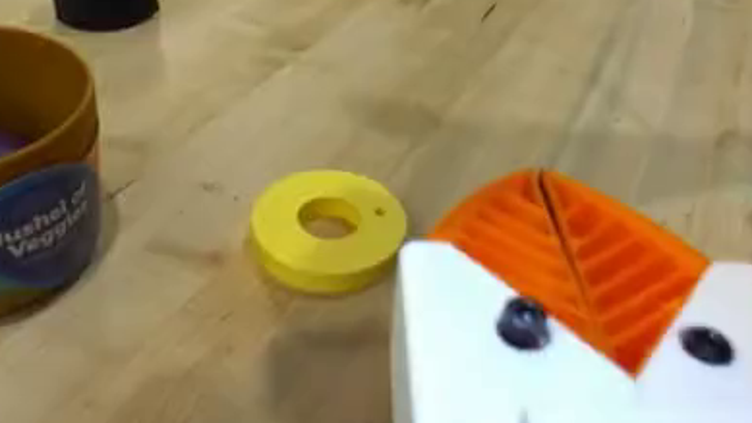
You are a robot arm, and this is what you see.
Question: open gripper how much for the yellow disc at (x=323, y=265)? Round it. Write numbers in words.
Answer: Eight centimetres

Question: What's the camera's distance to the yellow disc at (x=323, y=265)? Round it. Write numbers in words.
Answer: Thirty-seven centimetres

